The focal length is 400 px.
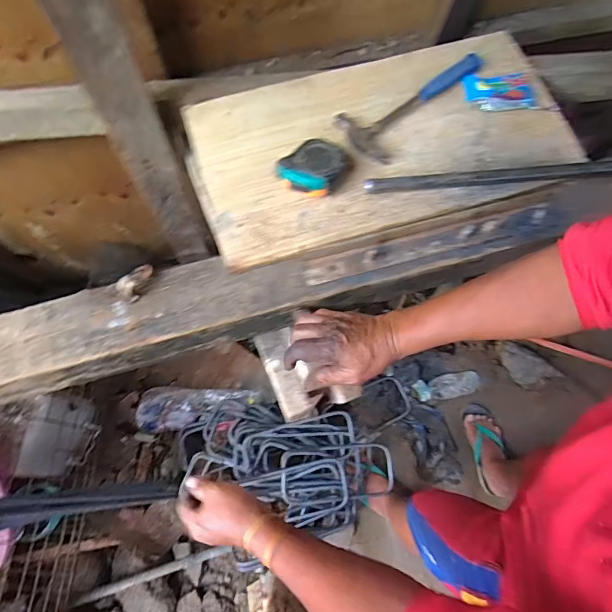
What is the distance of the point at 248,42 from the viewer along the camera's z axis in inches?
31.20

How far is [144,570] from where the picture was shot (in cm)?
102.8

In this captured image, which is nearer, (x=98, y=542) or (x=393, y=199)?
(x=393, y=199)

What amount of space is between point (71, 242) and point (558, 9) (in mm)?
1406

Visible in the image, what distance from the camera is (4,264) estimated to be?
122.0 cm

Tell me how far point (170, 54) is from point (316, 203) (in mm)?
512

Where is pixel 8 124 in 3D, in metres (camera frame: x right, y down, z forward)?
(-0.523, -0.320, 0.702)

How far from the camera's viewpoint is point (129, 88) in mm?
605

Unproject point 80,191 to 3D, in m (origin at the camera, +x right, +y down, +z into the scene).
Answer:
(-0.588, -0.300, 1.041)

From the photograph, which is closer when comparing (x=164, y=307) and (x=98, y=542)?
(x=164, y=307)

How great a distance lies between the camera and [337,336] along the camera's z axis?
0.457m

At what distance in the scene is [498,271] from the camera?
1.343ft

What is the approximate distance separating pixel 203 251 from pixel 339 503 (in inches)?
30.43

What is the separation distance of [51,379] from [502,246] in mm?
675

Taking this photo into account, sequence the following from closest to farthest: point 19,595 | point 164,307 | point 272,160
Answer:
1. point 164,307
2. point 272,160
3. point 19,595

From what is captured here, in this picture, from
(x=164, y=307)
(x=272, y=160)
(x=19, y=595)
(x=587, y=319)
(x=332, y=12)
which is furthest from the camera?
(x=19, y=595)

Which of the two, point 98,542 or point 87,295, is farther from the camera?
point 98,542

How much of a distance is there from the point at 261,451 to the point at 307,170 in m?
0.818

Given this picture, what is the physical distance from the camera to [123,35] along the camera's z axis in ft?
1.746

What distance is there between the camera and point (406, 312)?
464 millimetres

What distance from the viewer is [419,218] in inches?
22.83

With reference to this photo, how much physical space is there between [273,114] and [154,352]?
41.4 centimetres

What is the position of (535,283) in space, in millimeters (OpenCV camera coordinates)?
(220, -22, 383)
